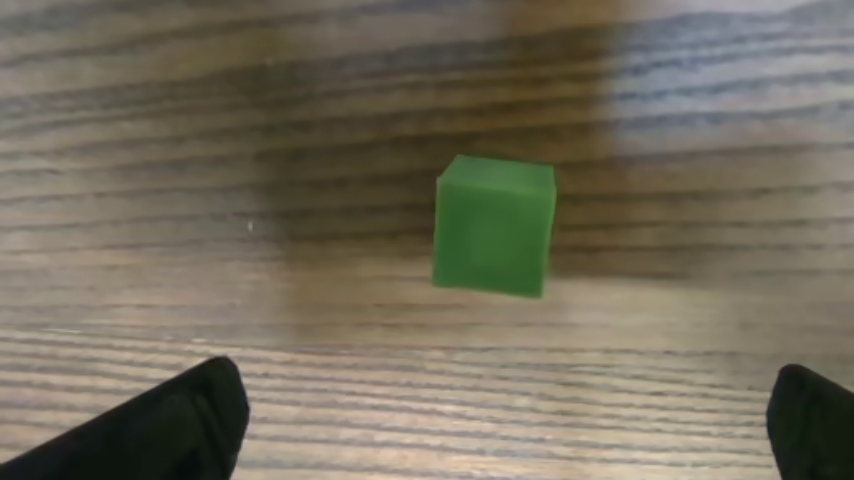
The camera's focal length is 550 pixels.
[request] Teleop check: in the wrist view, should I jog up or down to line up with the green cube, and how far?
[reply] Up: 1.6 cm.
[request] How far in front of the tool tip does the green cube sit along the gripper's axis, ignoring sideways offset?
[reply] Approximately 3.4 cm.
